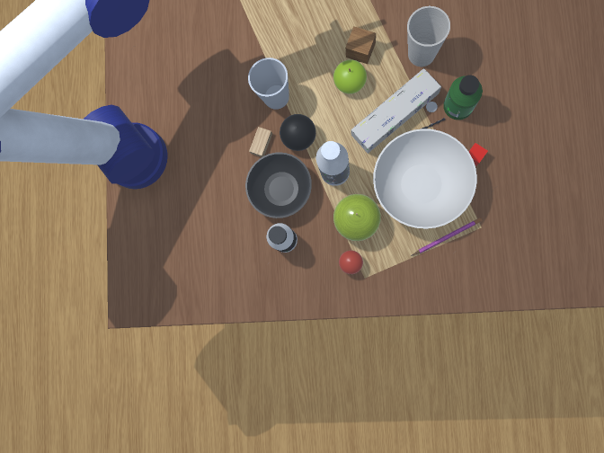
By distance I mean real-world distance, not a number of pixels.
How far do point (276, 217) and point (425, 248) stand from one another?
0.890ft

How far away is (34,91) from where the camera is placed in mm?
1906

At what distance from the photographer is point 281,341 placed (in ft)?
5.661

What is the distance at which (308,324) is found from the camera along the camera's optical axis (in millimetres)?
1723

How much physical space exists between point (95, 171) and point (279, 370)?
0.876 metres

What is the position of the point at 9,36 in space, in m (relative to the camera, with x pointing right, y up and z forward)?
(-0.363, 0.236, 0.698)

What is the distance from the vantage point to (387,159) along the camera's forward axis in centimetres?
102.2

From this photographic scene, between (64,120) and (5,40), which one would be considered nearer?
(5,40)

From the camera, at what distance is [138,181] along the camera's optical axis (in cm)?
106.3

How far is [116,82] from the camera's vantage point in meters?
1.128

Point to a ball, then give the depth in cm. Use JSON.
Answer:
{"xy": [350, 262], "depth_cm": 99.7}

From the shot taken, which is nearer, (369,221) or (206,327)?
(369,221)

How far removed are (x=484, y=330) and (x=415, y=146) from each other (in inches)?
33.32

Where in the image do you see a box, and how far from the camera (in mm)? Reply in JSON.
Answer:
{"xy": [395, 111], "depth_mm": 1024}

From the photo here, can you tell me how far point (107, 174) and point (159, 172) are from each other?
125 millimetres

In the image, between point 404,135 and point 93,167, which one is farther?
point 93,167

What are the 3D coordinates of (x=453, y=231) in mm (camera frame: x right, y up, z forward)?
(270, -9, 1023)

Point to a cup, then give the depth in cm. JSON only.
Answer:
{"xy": [427, 32], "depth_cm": 103.6}

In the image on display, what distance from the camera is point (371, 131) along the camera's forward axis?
1.024 m

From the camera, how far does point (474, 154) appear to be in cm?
101.3
